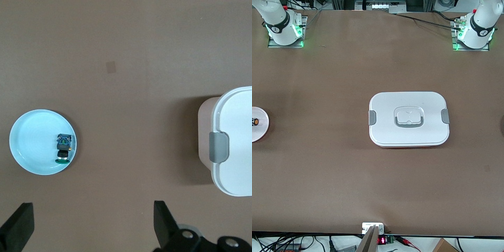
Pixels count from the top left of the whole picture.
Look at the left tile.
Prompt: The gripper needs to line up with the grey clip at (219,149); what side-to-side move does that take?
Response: 234 millimetres to the right

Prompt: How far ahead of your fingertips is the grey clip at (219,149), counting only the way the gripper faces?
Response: 244 millimetres

